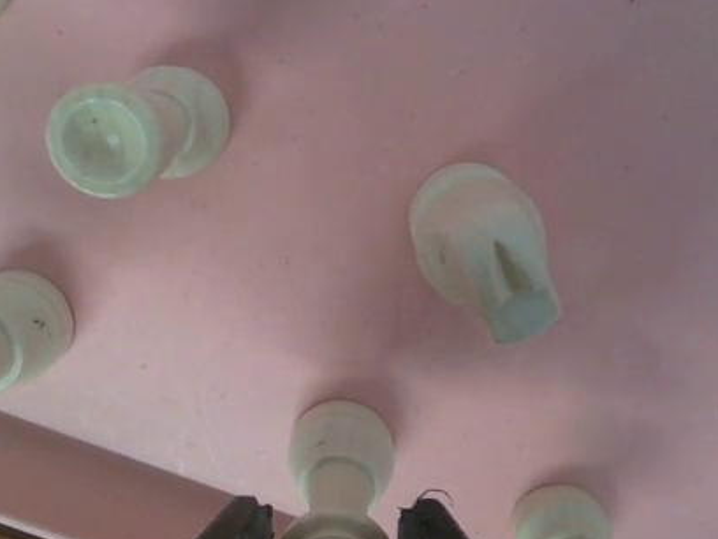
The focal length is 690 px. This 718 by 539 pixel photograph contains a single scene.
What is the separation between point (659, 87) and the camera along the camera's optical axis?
0.102m

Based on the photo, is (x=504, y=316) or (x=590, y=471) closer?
(x=504, y=316)

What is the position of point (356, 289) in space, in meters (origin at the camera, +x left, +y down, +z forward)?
(0.001, 0.003, 0.112)

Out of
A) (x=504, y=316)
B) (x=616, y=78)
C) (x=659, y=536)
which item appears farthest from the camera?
(x=659, y=536)

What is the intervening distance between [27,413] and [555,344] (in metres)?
0.093

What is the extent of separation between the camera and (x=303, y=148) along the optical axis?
0.349 ft

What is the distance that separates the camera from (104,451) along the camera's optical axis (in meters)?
0.122

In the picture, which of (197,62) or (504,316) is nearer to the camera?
(504,316)

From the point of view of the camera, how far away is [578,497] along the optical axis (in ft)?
0.392

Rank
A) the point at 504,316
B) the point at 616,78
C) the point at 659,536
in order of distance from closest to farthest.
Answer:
the point at 504,316 < the point at 616,78 < the point at 659,536

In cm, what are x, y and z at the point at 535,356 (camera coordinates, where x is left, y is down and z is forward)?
(-2.9, 1.4, 11.5)

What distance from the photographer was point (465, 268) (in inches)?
2.91

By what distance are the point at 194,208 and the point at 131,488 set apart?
5.2 centimetres

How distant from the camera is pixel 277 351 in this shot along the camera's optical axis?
11.6cm

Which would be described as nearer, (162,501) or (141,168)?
(141,168)

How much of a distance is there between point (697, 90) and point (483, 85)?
0.102 ft

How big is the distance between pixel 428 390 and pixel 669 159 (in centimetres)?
5.2

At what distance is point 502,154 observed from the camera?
106 mm

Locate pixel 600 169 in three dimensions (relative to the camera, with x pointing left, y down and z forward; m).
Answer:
(-0.037, -0.015, 0.106)

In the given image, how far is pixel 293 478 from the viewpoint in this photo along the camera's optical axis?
11.1 cm

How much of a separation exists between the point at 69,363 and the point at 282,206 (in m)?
0.047

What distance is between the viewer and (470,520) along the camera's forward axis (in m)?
0.124
